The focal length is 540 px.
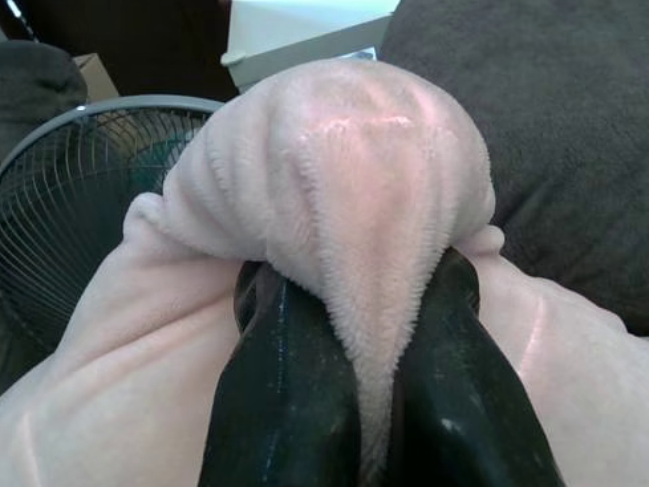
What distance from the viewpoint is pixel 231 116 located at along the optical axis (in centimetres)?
8.6

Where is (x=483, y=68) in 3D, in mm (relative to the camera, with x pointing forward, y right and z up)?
(278, 83, 92)

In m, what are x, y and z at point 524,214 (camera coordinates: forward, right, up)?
(0.246, 0.091, 0.014)

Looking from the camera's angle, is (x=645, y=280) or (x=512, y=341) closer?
(x=512, y=341)

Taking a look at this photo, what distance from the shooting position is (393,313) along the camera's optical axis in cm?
6.4

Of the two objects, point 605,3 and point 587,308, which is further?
point 605,3

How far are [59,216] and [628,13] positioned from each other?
0.403 m

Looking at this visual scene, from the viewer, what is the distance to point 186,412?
0.117 meters

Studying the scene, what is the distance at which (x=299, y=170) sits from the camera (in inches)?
2.65

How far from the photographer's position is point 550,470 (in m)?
0.058

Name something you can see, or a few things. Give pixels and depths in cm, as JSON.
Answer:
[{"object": "pillow", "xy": [348, 169], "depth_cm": 6.7}]

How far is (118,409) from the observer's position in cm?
11.8

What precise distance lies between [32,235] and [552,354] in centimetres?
40.2

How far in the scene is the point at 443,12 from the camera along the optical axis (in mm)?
335

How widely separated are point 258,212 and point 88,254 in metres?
0.388

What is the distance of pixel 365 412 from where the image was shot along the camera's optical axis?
63mm

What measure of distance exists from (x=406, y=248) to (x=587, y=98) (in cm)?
22.7

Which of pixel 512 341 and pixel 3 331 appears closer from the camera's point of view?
pixel 512 341
